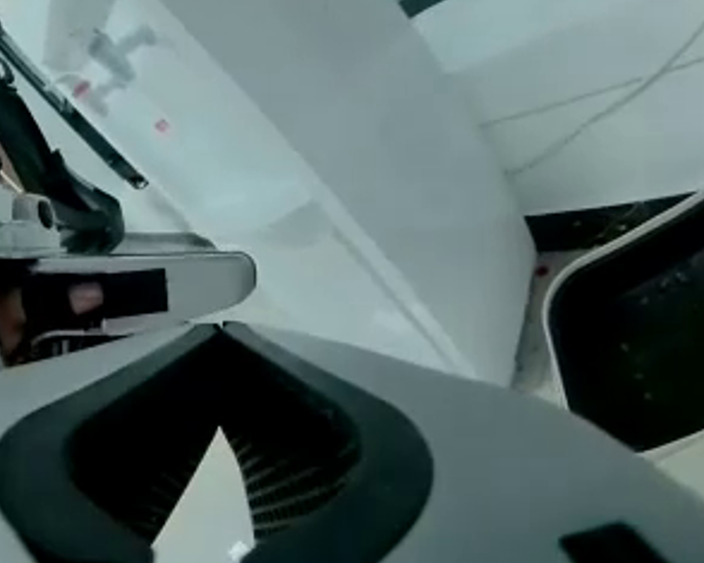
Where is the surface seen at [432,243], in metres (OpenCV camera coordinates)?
(0.082, -0.036, 0.389)

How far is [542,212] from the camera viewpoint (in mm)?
594

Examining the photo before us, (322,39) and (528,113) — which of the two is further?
(528,113)

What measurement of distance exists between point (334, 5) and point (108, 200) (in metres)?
1.123

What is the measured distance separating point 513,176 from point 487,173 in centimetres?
8.1

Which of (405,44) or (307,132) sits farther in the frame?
(405,44)

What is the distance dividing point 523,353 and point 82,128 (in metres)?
2.590

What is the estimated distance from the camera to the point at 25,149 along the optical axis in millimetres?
738

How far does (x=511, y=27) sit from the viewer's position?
41.1cm

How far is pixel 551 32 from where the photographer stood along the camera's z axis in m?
0.357

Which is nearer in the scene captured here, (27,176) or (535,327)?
(535,327)

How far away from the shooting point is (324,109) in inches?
10.48

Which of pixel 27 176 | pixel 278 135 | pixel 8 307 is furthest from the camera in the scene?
pixel 27 176

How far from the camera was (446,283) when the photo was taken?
41.5cm

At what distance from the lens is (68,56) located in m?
0.247

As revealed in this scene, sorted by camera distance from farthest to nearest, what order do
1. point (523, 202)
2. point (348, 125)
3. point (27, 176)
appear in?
point (27, 176)
point (523, 202)
point (348, 125)

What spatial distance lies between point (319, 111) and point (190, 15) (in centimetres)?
12.4

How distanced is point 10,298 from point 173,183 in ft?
1.160

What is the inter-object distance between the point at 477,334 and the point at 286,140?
35.5cm

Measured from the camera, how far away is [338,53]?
277mm

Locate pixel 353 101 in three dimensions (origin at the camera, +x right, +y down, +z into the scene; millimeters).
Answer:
(8, -150, 291)

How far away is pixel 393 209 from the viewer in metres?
0.337

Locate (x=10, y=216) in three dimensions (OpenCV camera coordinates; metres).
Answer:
(-0.141, -0.016, 0.109)
